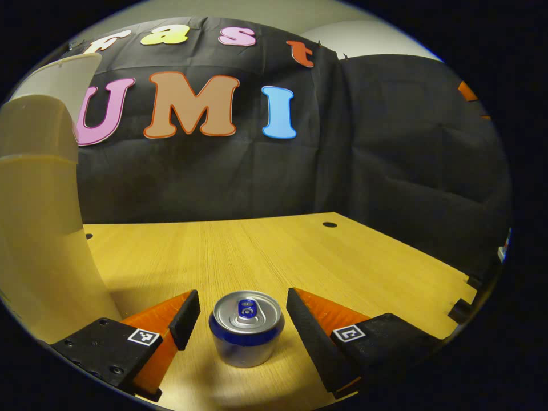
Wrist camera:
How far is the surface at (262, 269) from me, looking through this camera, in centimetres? 32.5
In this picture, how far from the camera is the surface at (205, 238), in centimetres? 44.3
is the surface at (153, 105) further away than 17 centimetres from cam yes
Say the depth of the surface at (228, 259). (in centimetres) 35.0
